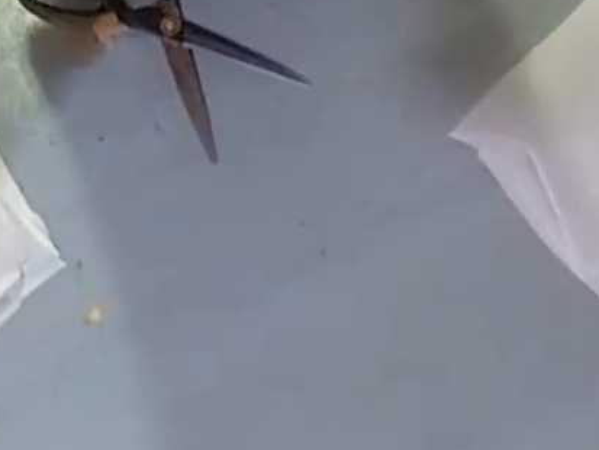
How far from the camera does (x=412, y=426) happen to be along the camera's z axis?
58.4 cm

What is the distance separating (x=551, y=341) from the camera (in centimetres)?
61.5

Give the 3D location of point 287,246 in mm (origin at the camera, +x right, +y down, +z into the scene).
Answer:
(-9, 15, 620)

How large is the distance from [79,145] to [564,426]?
0.39 meters

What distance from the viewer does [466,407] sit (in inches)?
23.38

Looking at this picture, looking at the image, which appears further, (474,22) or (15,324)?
(474,22)

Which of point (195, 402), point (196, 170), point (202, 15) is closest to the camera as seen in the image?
point (195, 402)

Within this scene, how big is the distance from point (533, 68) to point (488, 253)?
171 millimetres

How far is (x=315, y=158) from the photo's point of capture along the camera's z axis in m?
0.65

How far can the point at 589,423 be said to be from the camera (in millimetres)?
595

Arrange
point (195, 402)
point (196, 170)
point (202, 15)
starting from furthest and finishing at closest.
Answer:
point (202, 15) > point (196, 170) > point (195, 402)

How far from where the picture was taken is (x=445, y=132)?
2.202 feet

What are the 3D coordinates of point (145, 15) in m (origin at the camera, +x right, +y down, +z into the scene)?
(-0.123, -0.168, 0.673)

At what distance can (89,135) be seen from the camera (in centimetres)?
63.4

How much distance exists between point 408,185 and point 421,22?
152mm

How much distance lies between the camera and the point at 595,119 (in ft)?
2.22

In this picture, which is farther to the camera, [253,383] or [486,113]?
[486,113]

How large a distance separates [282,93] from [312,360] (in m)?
0.21

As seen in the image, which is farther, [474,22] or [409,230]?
[474,22]

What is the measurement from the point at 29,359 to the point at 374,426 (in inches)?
9.10

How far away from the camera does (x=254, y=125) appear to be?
0.65m

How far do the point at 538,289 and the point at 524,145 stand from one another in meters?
0.11

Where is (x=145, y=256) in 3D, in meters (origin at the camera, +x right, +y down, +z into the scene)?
(-0.108, 0.022, 0.601)
